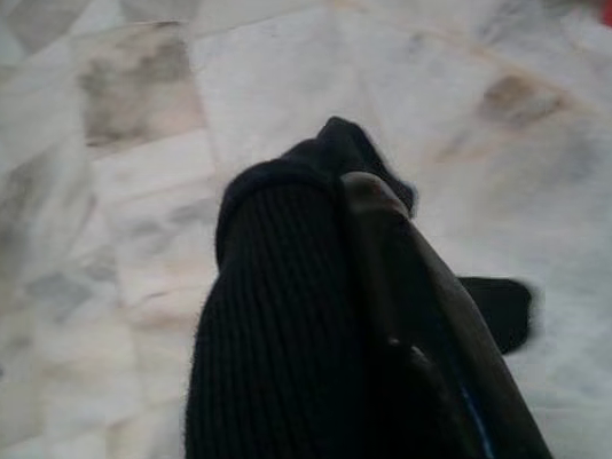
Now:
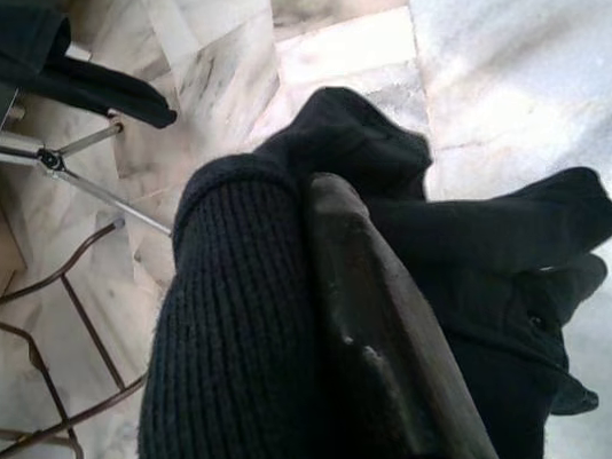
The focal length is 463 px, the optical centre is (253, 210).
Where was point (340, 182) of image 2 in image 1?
on the gripper
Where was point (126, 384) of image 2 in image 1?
out of view
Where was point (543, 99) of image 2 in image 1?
hidden
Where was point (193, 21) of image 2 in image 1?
[6, 141]
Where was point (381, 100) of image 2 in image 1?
[190, 214]
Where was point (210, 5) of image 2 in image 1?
[24, 125]
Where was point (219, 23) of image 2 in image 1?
[33, 143]
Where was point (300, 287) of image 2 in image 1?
on the gripper
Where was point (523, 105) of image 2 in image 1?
hidden
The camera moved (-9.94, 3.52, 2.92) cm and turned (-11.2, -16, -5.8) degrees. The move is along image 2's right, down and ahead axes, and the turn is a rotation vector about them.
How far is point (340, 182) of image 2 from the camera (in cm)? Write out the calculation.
In image 1: it moves with the camera, so can't triangulate
Depth by eye ≈ 8.6 cm
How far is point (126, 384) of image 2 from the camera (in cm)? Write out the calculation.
In image 1: out of view, so can't triangulate
Depth by eye ≈ 120.7 cm
